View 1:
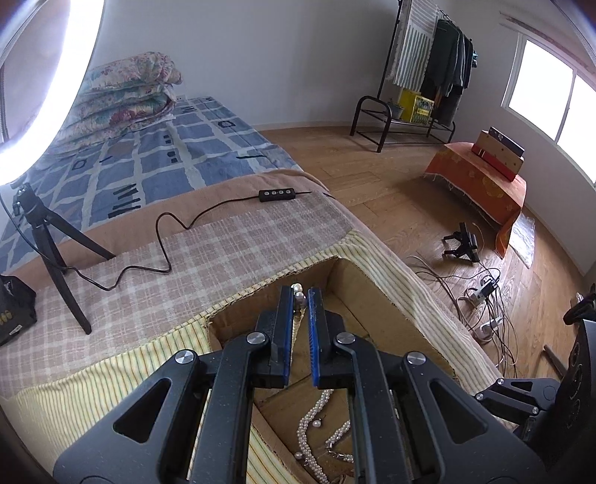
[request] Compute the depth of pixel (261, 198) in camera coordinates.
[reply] 41.1 cm.
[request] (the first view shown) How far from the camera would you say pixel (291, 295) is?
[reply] 11.2 cm.
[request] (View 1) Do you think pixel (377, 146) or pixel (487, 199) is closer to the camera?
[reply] Pixel (487, 199).
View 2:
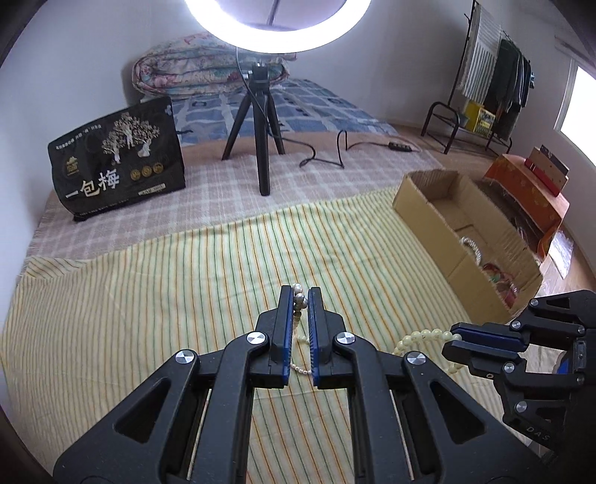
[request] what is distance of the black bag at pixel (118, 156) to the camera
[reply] 24.8 cm.
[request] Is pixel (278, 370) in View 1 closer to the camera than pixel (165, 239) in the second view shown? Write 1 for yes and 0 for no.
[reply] 1
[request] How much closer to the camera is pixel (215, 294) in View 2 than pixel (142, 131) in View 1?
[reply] 44.4 cm.
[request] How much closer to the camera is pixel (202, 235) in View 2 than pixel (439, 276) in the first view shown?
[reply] 50.8 cm.
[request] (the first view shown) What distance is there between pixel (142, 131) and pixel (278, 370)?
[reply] 94.9 cm.
